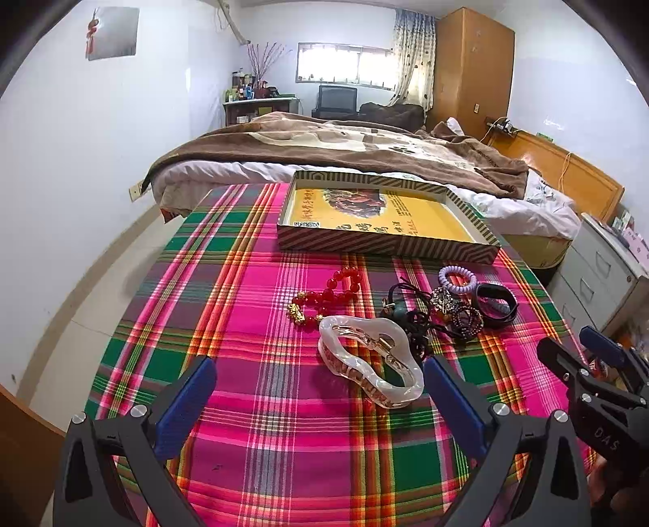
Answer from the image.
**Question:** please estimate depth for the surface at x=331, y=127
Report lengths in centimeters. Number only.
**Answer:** 134

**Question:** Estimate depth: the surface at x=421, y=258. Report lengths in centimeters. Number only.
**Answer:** 32

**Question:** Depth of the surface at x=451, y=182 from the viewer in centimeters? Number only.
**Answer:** 79

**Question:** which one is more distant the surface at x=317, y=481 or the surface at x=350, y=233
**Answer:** surface at x=350, y=233

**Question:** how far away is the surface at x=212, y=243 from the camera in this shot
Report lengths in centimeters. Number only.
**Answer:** 32

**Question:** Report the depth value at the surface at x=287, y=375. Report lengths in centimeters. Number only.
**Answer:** 19

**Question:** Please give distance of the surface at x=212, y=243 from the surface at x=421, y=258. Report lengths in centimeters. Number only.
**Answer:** 29

